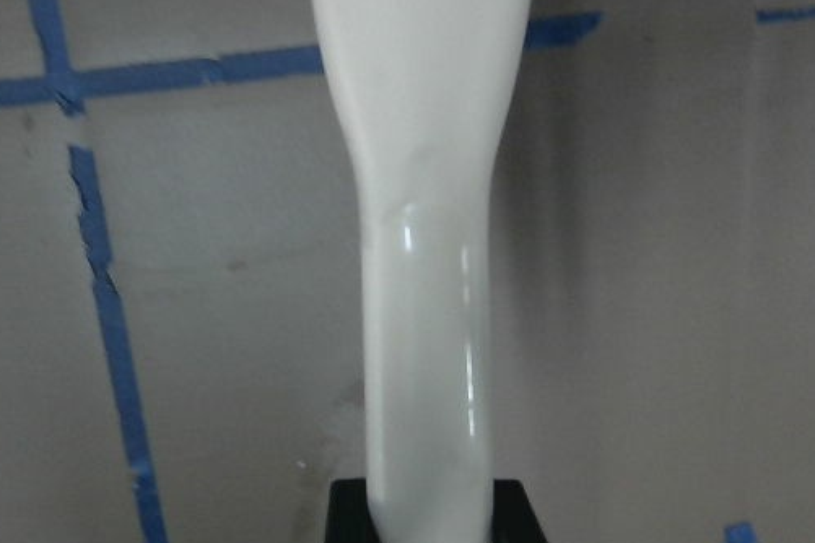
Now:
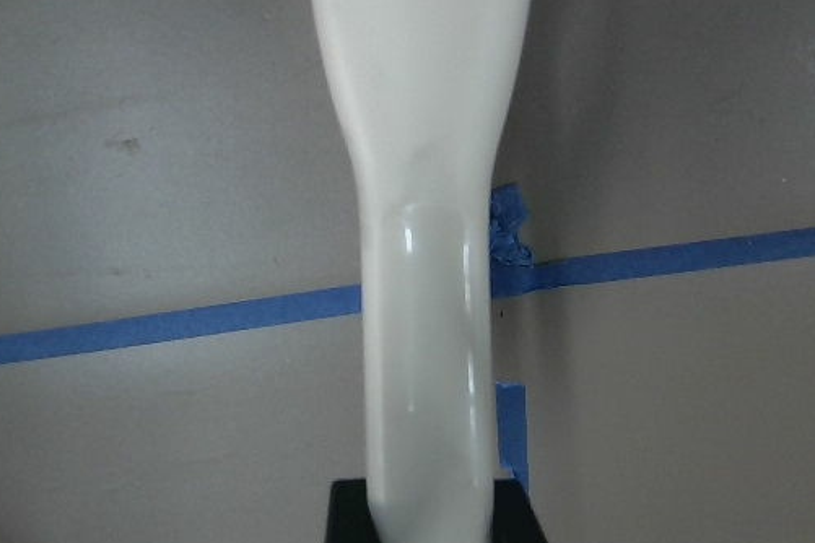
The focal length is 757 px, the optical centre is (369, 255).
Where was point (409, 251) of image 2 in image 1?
moved
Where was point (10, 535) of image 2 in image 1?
out of view
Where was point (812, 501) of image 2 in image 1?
out of view
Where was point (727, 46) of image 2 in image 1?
out of view
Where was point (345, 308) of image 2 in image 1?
out of view
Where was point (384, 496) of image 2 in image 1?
moved
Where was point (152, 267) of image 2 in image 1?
out of view
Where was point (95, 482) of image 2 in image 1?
out of view
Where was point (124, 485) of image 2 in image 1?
out of view
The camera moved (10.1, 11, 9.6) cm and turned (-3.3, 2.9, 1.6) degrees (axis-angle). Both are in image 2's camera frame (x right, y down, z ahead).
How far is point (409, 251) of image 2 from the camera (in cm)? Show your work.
In image 1: it moved, so can't triangulate
Estimated depth: about 13.9 cm
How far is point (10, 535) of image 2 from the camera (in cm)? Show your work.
In image 1: out of view, so can't triangulate
Estimated depth: about 26.2 cm
